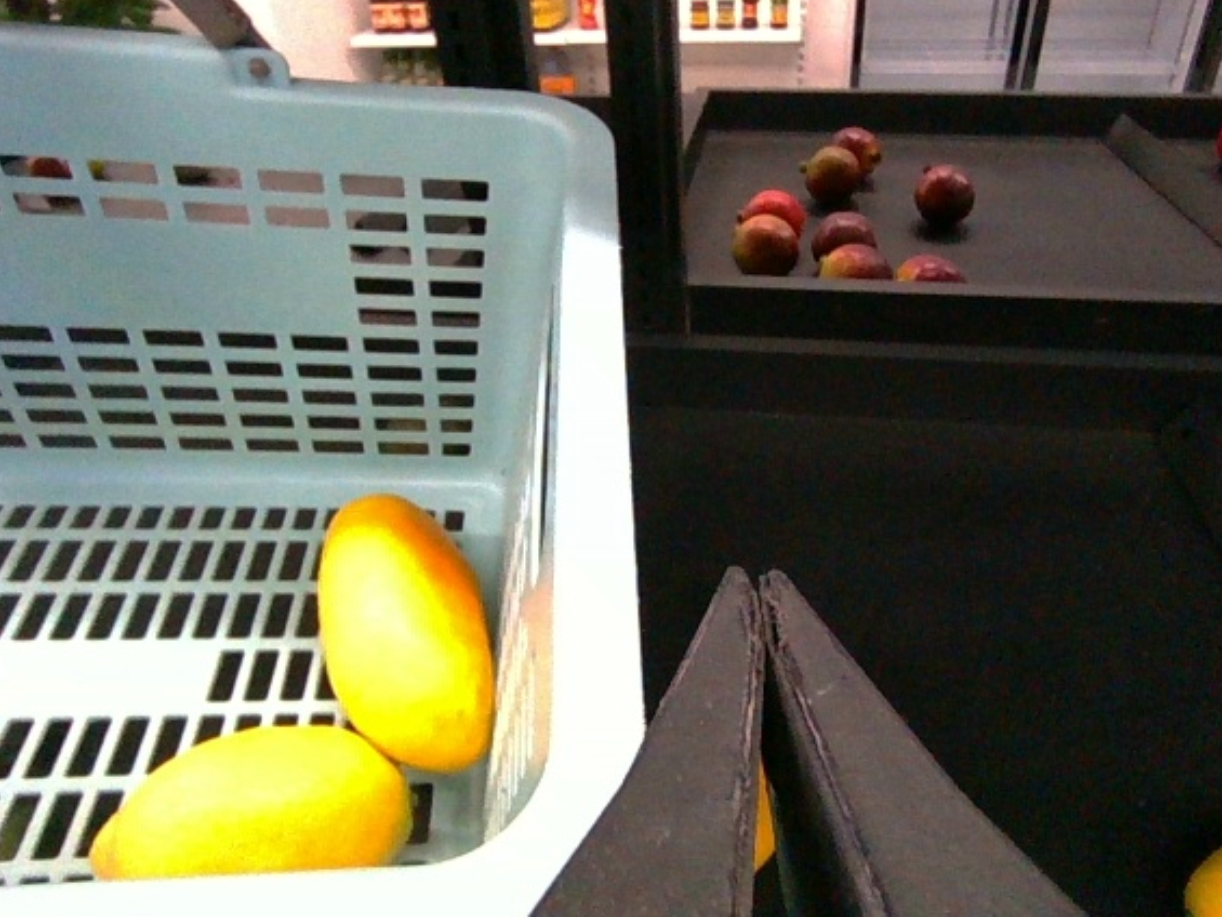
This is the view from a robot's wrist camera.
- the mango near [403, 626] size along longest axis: 111 mm
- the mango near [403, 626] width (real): 59 mm
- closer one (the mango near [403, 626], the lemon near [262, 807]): the lemon
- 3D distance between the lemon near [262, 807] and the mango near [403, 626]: 70 mm
